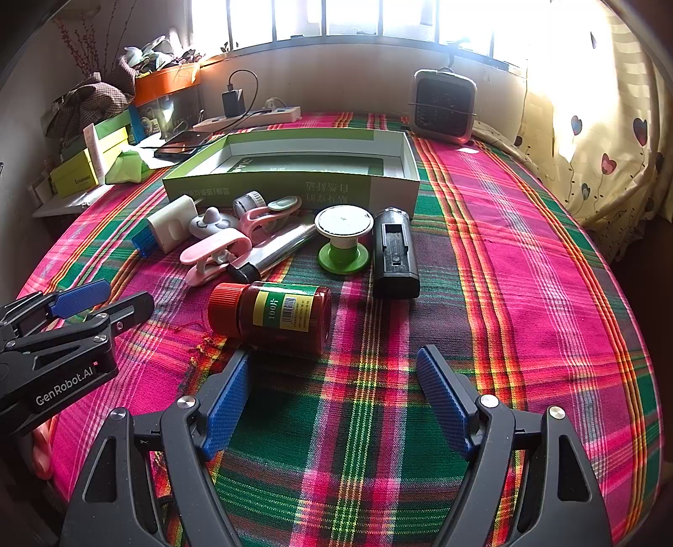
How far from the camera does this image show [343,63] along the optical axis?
47.1 cm

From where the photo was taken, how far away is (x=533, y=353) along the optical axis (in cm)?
11.6

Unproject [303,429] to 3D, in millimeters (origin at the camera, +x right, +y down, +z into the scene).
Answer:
(-14, 64, 99)

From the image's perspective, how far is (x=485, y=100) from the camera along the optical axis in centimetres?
44.4

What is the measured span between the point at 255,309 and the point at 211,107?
2.663ft

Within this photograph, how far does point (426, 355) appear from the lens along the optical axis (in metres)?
0.103

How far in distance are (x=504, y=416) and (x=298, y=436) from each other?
0.267ft

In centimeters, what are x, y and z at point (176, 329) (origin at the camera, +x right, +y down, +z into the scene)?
(-9.5, 2.8, 13.3)

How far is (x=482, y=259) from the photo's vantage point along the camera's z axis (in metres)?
0.171

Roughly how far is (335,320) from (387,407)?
0.054 meters

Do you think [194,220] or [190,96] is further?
[190,96]

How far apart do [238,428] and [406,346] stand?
9.1 centimetres

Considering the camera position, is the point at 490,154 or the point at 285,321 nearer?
the point at 285,321

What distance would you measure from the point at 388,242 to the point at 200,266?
11.9 cm

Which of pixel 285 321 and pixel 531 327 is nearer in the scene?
pixel 285 321

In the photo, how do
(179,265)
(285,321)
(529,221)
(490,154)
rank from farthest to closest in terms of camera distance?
(490,154) → (529,221) → (179,265) → (285,321)

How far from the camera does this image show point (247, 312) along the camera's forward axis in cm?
10.9

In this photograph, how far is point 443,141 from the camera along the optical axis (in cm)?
38.6

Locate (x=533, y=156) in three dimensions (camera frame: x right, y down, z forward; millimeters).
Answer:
(493, -312, 440)

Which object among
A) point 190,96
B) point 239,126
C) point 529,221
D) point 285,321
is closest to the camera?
point 285,321

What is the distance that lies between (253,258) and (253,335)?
63mm

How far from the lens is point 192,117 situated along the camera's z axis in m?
0.587

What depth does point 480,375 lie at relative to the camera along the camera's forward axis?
0.112 metres
